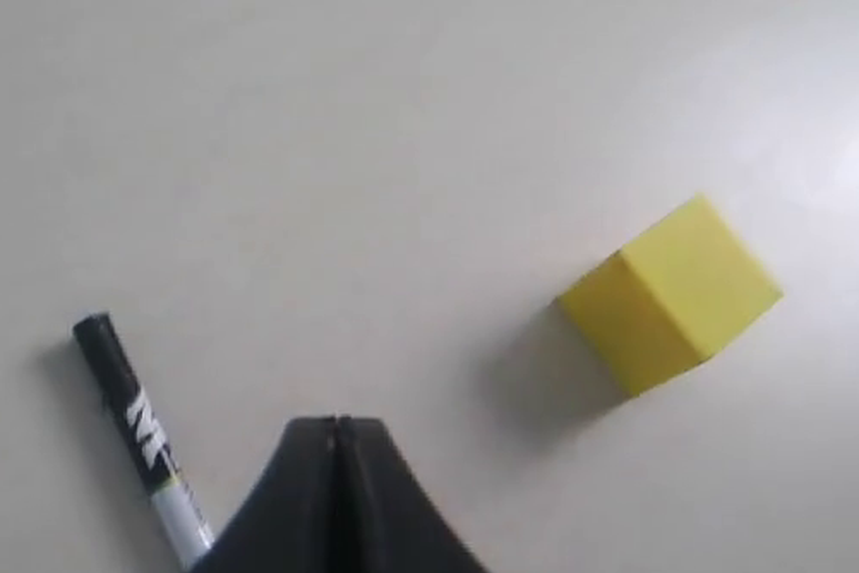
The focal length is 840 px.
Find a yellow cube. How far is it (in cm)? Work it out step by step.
Location: (678, 294)
Edges: (601, 352), (740, 244)
Apparent span = sqrt((740 - 601)^2 + (352 - 244)^2) = 176 px
True span ≈ 8.1 cm
Depth = focal length * true span / apparent span = 840 * 8.1 / 176 = 38.7 cm
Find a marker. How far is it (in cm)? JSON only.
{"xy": [144, 436], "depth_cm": 35.1}
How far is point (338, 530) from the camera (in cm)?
9.9
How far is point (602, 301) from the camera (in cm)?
40.1
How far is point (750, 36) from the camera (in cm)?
56.4
